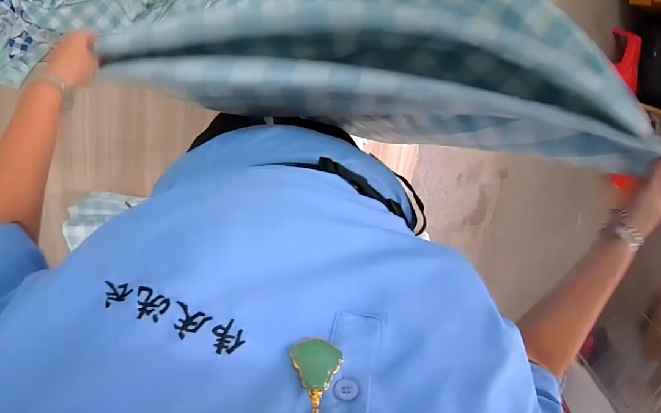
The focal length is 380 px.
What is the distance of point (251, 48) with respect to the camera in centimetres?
54.2

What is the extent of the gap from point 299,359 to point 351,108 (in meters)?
0.44

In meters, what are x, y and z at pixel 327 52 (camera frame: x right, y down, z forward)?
(0.002, -0.241, 0.558)

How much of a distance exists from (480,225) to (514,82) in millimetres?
1602

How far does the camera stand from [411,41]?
48.1 centimetres

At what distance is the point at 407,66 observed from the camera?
0.53 meters

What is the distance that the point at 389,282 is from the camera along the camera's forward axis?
215 millimetres

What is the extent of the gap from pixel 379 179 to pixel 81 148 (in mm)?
1274

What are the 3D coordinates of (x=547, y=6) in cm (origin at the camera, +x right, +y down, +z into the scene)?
(33.5, -26.7, 42.3)

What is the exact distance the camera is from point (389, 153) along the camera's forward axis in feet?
4.54

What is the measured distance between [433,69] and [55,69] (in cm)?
50.8

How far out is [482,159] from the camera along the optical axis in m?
1.77

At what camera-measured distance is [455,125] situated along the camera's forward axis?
0.63m

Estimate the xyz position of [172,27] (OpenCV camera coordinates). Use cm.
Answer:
(-17.2, -20.1, 35.9)

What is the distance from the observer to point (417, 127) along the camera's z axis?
0.71 metres

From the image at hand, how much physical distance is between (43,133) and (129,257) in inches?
10.40

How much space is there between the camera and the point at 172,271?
16.2cm
